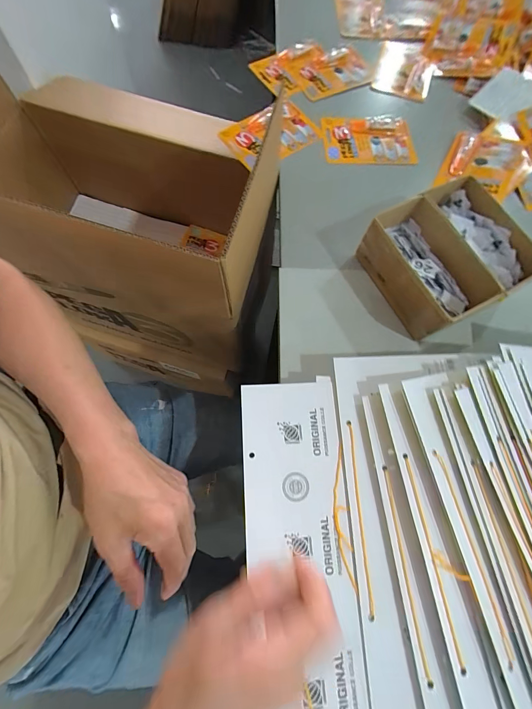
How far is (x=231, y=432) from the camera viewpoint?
1.790 ft

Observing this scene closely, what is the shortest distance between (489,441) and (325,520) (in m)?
0.186

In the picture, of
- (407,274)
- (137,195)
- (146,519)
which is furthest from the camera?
(137,195)

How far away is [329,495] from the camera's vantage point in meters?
0.320

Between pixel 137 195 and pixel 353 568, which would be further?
pixel 137 195

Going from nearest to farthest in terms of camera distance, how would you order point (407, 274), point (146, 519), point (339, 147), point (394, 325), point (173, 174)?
point (146, 519) < point (407, 274) < point (394, 325) < point (339, 147) < point (173, 174)

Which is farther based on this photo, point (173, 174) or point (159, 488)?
point (173, 174)

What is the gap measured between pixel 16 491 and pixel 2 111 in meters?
0.692

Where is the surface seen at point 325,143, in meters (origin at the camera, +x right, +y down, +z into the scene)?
(0.100, -0.352, 0.508)

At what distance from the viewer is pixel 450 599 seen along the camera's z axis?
0.914 ft

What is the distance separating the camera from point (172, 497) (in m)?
0.266

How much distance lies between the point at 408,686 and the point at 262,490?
0.671 ft

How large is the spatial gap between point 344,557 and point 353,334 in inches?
10.33

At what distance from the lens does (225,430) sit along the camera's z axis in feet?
1.781

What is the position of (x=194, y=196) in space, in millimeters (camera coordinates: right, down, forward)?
(-145, -321, 622)

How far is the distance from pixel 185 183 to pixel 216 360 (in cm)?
38.1

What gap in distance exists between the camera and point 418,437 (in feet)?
1.037

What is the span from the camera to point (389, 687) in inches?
10.55

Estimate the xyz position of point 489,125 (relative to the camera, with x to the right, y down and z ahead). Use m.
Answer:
(0.375, -0.383, 0.510)

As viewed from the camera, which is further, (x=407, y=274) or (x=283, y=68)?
(x=283, y=68)

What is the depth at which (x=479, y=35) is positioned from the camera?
56.5 centimetres

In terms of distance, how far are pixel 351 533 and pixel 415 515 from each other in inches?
2.60

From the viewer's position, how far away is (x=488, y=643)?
10.58 inches
